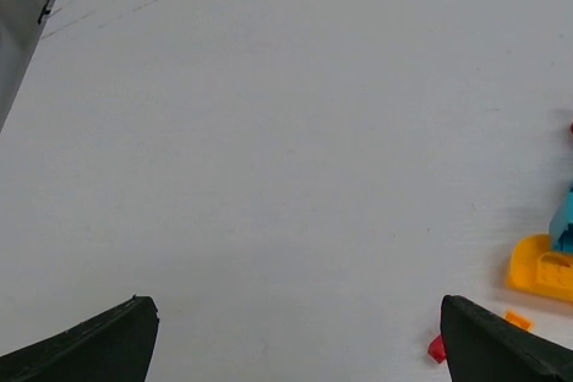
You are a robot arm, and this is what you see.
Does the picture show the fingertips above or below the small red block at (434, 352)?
above

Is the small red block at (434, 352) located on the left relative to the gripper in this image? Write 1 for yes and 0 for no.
0

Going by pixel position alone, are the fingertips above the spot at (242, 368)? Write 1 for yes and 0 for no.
1

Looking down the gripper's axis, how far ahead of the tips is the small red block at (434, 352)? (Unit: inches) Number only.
1.6

